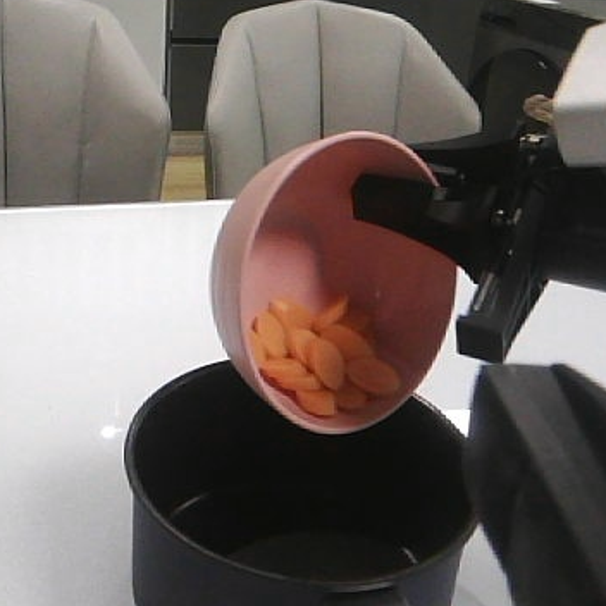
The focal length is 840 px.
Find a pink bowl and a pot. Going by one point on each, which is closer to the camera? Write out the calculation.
Pink bowl: at (290, 241), depth: about 41.7 cm
Pot: at (274, 529), depth: about 48.0 cm
Compare the depths: 41.7 < 48.0
Answer: pink bowl
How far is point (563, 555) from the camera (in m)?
0.080
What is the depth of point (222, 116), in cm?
131.2
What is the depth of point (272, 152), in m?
1.423
